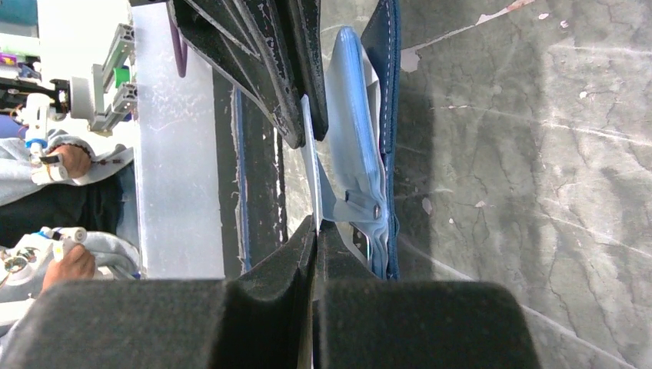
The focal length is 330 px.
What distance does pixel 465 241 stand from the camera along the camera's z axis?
0.529 ft

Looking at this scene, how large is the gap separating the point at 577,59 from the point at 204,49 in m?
0.15

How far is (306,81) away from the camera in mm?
131

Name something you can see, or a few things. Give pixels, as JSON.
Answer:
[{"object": "pale card", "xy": [310, 165]}]

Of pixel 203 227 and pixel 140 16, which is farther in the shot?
pixel 140 16

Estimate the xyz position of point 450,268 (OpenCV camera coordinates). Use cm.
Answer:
(6.0, 4.3, 16.7)

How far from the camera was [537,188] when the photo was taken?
0.14 metres

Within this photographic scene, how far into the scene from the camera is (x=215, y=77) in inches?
14.30

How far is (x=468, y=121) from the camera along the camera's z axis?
0.16 meters

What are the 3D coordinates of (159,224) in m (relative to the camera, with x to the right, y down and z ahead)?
(-0.293, 0.070, 0.564)

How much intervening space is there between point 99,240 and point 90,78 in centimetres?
43.4

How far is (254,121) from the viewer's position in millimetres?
312

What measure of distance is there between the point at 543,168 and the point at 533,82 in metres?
0.04

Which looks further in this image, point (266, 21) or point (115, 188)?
point (115, 188)

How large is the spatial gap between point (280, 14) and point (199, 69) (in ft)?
1.05

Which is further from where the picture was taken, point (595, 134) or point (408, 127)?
point (408, 127)

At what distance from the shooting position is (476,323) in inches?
1.19

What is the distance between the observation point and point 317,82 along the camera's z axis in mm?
132
